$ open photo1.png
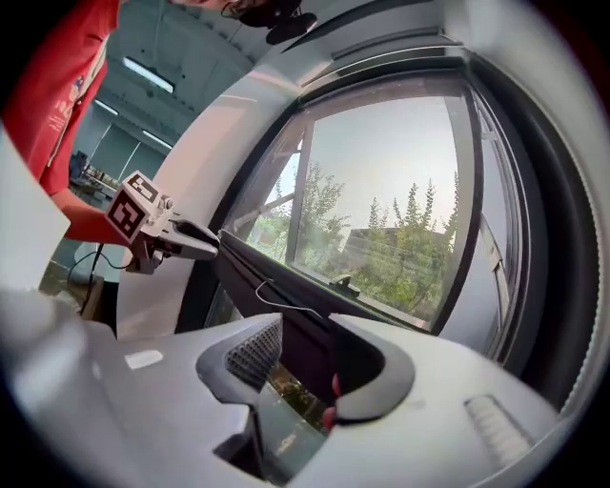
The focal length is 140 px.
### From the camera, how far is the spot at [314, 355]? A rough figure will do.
~15 centimeters

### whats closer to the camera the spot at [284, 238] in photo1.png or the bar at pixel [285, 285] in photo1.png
the bar at pixel [285, 285] in photo1.png

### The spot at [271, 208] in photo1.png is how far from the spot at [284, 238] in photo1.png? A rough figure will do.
~18 centimeters

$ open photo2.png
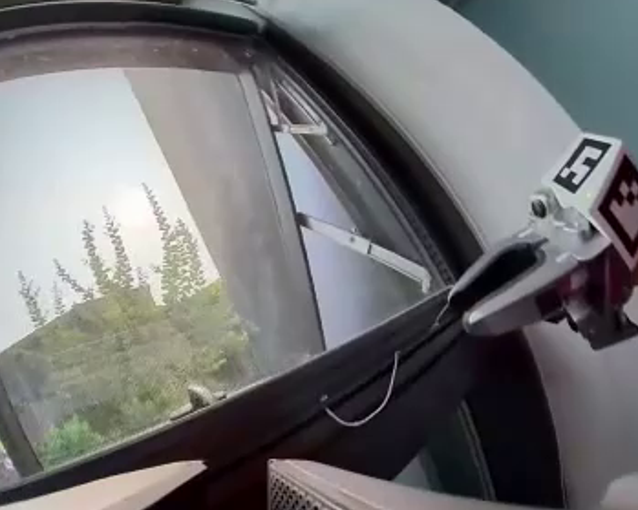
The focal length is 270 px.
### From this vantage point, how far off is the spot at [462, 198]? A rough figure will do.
~46 centimeters

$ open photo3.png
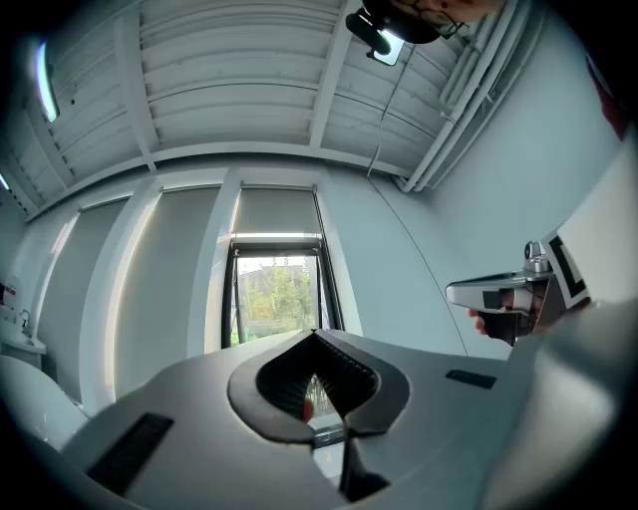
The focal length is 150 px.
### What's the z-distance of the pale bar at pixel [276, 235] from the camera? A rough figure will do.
~117 centimeters

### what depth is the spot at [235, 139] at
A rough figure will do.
~117 centimeters

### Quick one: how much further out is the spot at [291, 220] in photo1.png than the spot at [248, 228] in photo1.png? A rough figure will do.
~13 centimeters

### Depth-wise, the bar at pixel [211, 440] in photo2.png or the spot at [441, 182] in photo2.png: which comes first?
the bar at pixel [211, 440] in photo2.png

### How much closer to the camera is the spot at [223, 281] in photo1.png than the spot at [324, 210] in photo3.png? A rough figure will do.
94 centimeters

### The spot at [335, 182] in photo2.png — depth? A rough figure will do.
~60 centimeters

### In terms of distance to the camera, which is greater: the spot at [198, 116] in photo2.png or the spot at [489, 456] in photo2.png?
the spot at [198, 116] in photo2.png

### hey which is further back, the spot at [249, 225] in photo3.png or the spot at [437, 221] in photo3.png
the spot at [437, 221] in photo3.png

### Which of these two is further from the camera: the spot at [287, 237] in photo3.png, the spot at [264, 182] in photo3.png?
the spot at [264, 182] in photo3.png

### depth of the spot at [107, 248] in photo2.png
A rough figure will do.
~40 centimeters

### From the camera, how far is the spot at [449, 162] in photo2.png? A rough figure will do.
~47 centimeters

